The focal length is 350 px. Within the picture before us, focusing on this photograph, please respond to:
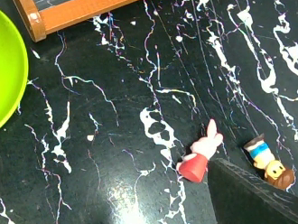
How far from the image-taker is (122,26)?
0.353 meters

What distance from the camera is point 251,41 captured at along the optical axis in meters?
0.379

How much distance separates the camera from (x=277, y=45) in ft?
1.263

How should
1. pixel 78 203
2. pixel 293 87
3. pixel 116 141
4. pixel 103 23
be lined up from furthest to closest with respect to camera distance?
1. pixel 293 87
2. pixel 103 23
3. pixel 116 141
4. pixel 78 203

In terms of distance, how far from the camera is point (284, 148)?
0.353 meters

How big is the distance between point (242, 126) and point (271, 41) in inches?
4.04

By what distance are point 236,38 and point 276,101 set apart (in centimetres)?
7.6

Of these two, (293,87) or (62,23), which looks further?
(293,87)

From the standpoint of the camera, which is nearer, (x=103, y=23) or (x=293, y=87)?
(x=103, y=23)

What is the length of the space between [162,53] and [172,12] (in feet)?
0.157

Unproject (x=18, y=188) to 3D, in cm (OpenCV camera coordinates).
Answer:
(-11.1, 6.5, 28.9)

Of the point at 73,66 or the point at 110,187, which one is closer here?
the point at 110,187

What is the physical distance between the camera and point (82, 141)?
1.024 feet

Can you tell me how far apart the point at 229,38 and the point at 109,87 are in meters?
0.138

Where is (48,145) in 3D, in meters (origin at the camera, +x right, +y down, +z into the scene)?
(-0.089, 0.030, 0.304)

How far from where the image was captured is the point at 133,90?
1.103 ft

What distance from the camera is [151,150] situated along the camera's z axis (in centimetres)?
32.3

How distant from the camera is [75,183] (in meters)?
0.300

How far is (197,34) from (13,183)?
9.03 inches

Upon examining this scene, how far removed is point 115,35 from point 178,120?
10.4 centimetres

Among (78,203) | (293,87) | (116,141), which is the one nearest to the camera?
(78,203)

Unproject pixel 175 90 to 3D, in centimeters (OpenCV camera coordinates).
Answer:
(2.5, -2.0, 34.5)

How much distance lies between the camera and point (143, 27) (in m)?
0.358
